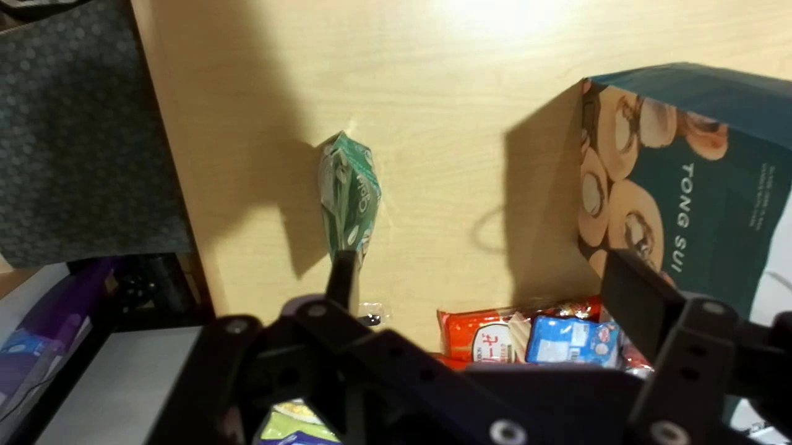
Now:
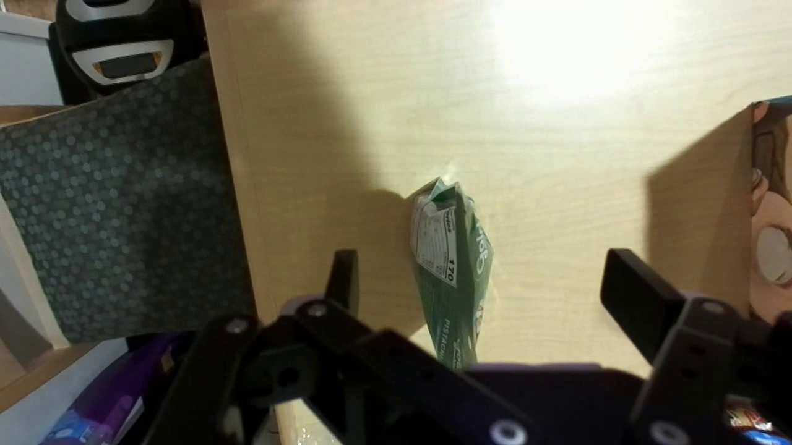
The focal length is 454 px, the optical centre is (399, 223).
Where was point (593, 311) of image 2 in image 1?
[465, 234]
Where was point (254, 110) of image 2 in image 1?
[180, 69]
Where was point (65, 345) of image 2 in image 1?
[9, 269]
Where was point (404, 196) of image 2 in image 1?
[314, 146]
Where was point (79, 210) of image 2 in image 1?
[8, 142]
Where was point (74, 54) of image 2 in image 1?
out of view
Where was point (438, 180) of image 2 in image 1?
[341, 133]
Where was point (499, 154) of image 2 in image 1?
[390, 112]
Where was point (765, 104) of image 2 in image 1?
[589, 80]
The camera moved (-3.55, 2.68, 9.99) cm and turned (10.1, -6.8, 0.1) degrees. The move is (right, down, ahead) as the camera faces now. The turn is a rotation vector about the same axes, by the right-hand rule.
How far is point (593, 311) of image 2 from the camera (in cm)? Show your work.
Match in image 1: (465, 234)
Lens distortion: small
Without the rotation = (465, 234) rotated by (-10.1, 6.8, -0.1) degrees = (523, 317)
Shift in x = 523 − 593 = -70 px
Pixels from centre = 523 − 399 = 124 px
Depth = (focal length × move right − pixels from centre × move ahead) ÷ shift = (454 × (-3.55) − 124 × 9.99) ÷ (-70) = (-1611.7 − 1238.76) ÷ (-70) = -2850.46 ÷ (-70) = 40.7 cm
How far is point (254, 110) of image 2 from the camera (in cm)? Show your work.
Match in image 1: (180, 69)
Lens distortion: small
Without the rotation = (180, 69) rotated by (-10.1, 6.8, -0.1) degrees = (250, 159)
Shift in y = 159 − 110 = 49 px
Pixels from centre = 159 − 223 = -64 px
Depth = (focal length × move down − pixels from centre × move ahead) ÷ shift = (454 × 2.68 − (-64) × 9.99) ÷ 49 = (1216.72 − (-639.36)) ÷ 49 = 1856.08 ÷ 49 = 37.9 cm
